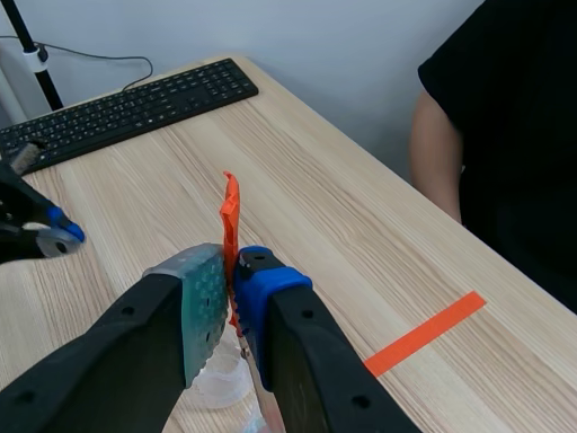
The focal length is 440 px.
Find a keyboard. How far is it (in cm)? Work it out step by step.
Pixel: (80, 130)
Endpoints: (1, 155), (247, 77)
Apparent size = √((247 − 1)² + (155 − 77)²) = 258 px
Physical size ≈ 41.5 cm
Depth = focal length × physical size ÷ apparent size = 440 × 41.5 ÷ 258 = 70.8 cm
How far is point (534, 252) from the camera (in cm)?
61.1
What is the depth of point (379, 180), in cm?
61.3
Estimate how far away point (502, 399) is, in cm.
41.5
